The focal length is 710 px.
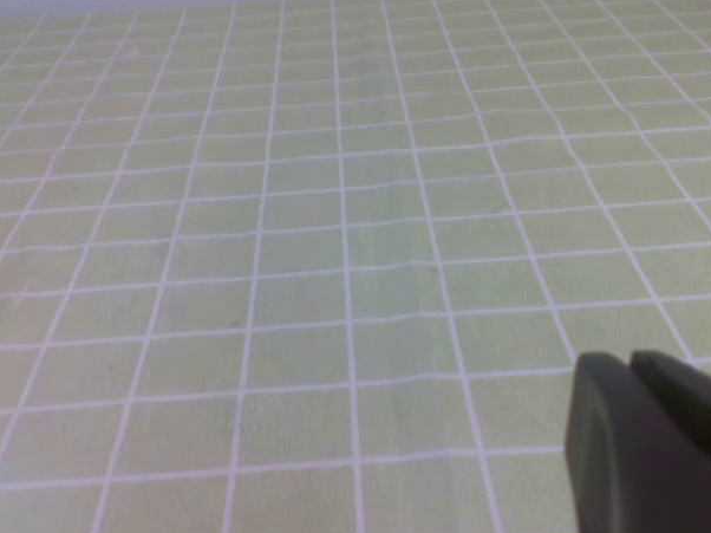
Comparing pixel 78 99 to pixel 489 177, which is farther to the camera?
pixel 78 99

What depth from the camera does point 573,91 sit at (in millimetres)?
525

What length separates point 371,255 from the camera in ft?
1.27

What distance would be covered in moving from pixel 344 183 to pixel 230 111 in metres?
0.14

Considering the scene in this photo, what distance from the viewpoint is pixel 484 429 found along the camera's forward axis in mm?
290

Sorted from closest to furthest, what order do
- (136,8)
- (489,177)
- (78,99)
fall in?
(489,177) < (78,99) < (136,8)

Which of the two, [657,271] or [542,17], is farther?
[542,17]

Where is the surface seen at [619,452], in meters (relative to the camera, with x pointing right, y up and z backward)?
(0.028, -0.019, -0.075)

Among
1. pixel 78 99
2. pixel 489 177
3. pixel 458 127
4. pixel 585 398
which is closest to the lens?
pixel 585 398

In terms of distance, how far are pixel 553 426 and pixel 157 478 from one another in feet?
0.52

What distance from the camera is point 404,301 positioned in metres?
0.35

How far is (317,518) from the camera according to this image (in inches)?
10.37

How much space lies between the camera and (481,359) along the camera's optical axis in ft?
1.05

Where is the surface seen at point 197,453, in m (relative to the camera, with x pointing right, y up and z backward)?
(-0.064, -0.076, -0.291)

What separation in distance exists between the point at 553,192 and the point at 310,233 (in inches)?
5.72

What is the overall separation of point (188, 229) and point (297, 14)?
0.35 metres

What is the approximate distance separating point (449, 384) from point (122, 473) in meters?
0.14

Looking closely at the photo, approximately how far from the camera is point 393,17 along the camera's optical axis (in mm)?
670

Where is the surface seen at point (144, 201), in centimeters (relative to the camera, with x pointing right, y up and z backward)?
(-13.1, 4.0, -44.8)

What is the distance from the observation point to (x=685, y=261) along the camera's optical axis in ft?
1.20

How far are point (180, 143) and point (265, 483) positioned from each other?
0.30 meters

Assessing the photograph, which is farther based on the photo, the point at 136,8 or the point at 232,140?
the point at 136,8

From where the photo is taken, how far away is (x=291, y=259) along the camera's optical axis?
1.281 feet
